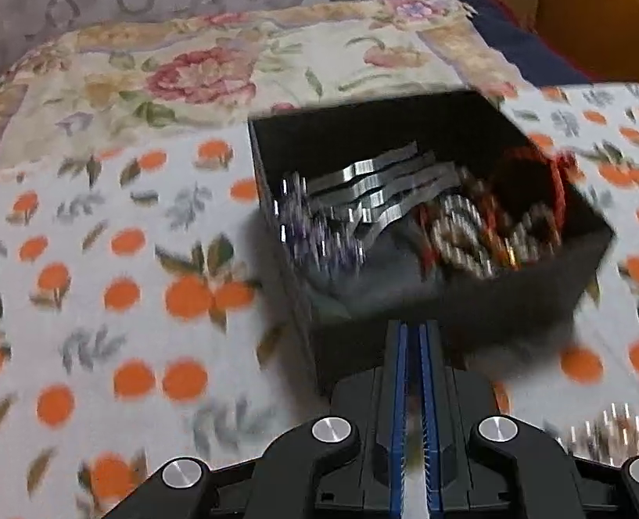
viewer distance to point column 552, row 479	6.4 centimetres
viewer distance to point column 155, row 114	88.9 centimetres
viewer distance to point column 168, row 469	7.5 centimetres
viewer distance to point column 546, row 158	20.0 centimetres
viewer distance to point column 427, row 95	24.3 centimetres
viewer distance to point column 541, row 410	17.9 centimetres
